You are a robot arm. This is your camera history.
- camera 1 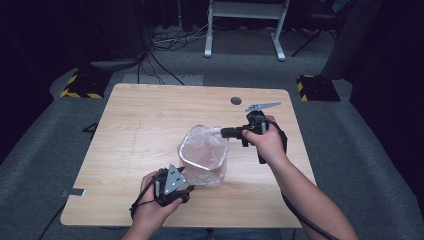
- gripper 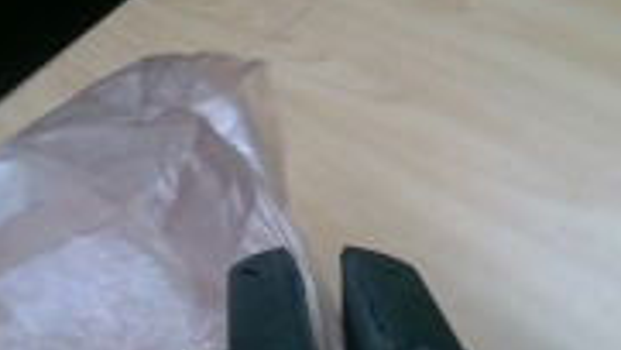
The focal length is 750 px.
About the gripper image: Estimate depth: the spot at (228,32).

47.9cm.

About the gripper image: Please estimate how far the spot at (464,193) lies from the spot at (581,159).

Close to 4.7cm.

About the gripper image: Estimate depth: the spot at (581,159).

About 31.2cm.

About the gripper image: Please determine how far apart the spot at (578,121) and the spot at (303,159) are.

Best guess: 12.5cm.

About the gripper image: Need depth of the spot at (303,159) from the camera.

It's about 37.3cm away.

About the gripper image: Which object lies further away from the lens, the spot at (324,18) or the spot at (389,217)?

The spot at (324,18) is further.

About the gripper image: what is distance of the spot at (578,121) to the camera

I'd say 32.5cm.

